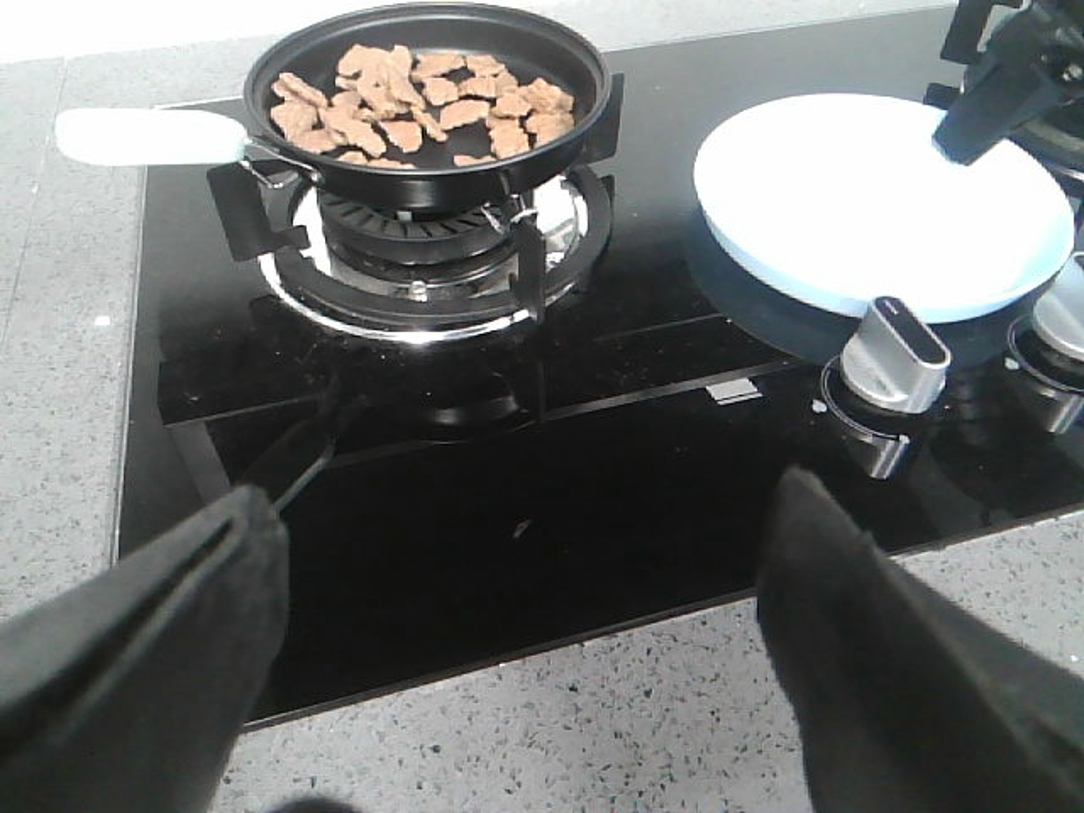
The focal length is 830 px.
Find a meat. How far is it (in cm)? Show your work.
Location: (464, 110)
Endpoints: (439, 118), (490, 105)
Size in the image = sqrt((490 - 439)^2 + (118 - 105)^2) = 53 px
Real size ≈ 2.5 cm
Depth = focal length * real size / size in the image = 830 * 2.5 / 53 = 39.2 cm
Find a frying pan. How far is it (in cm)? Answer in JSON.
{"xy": [536, 46], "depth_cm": 42.6}
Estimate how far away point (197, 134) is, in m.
0.308
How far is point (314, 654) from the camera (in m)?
0.282
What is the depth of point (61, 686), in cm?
6.4
